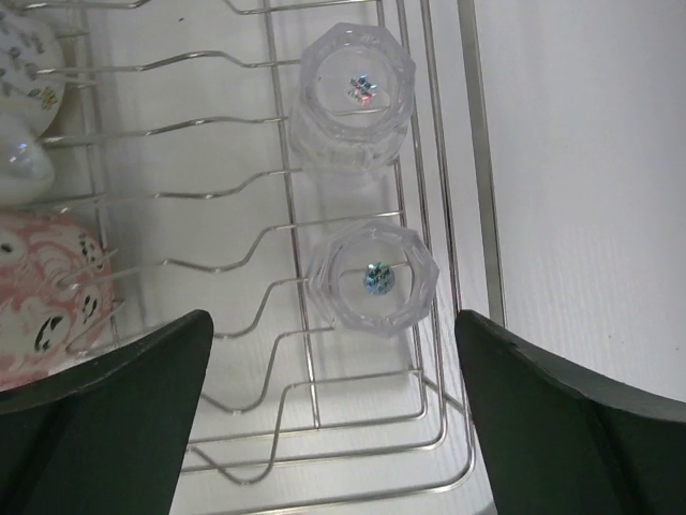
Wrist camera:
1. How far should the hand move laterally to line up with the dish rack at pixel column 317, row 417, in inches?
0.5 inches left
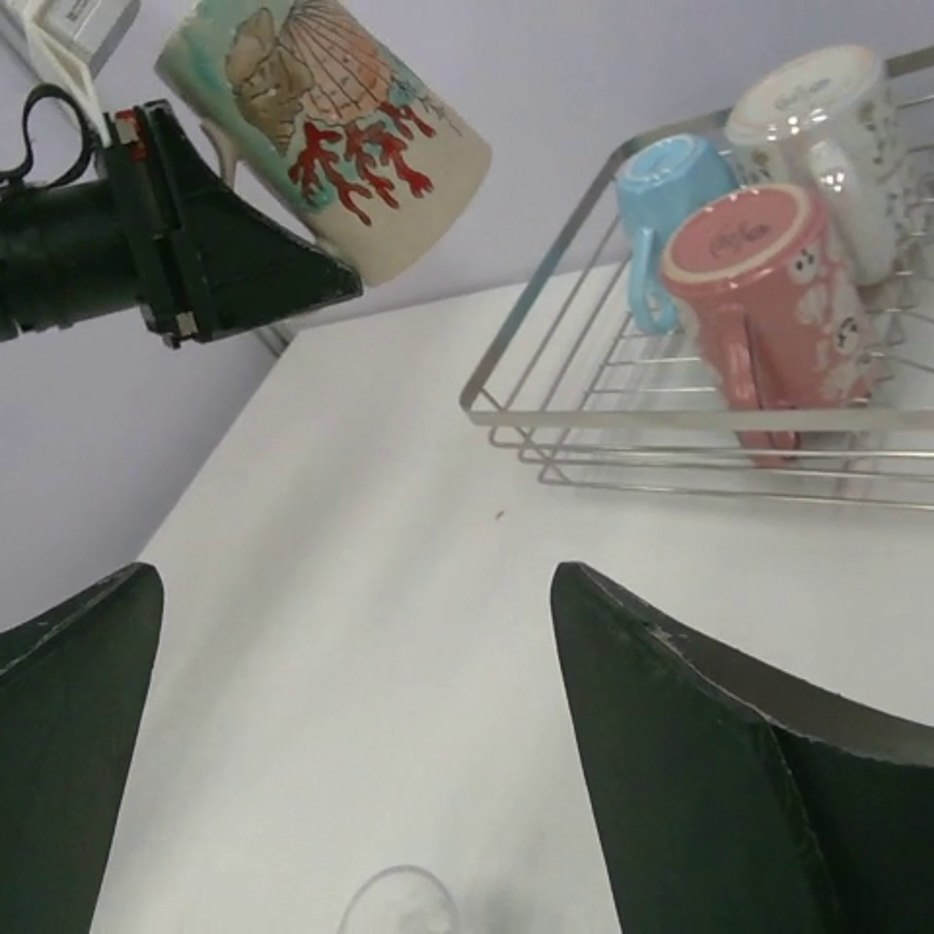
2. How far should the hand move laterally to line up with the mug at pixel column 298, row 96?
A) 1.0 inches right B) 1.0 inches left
B
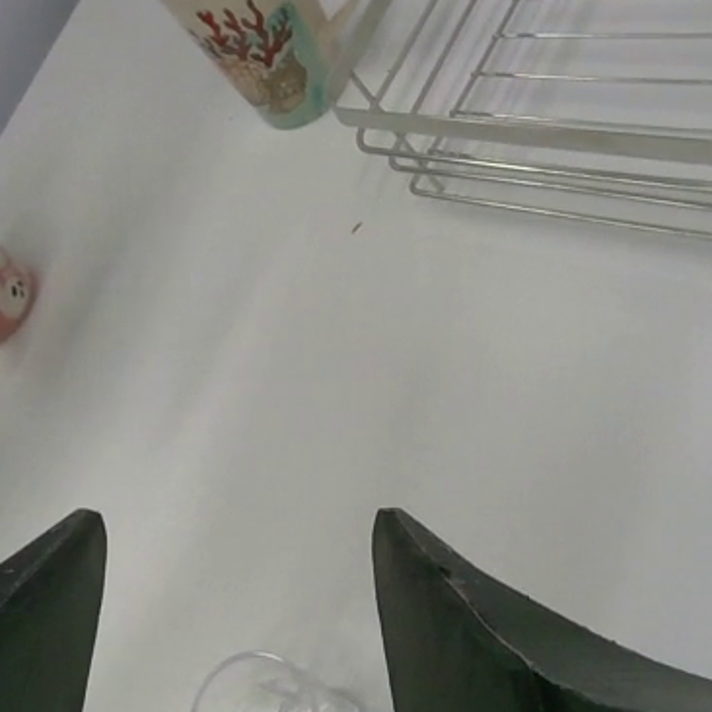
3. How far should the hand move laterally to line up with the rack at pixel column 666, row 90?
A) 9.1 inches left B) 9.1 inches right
B
